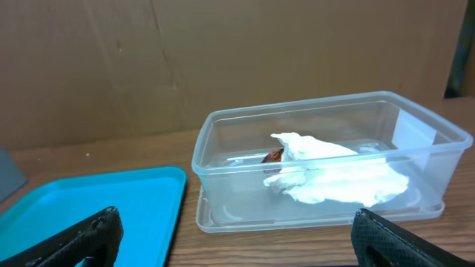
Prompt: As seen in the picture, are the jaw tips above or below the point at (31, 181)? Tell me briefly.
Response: The jaw tips appear below the point at (31, 181) in the picture.

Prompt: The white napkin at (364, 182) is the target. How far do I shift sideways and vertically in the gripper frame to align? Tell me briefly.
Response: It's 17.1 cm right and 12.2 cm down.

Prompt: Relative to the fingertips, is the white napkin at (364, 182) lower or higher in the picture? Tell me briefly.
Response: The white napkin at (364, 182) is higher in the picture.

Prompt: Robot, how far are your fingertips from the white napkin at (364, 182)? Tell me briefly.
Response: Distance from the fingertips to the white napkin: 28.5 cm.

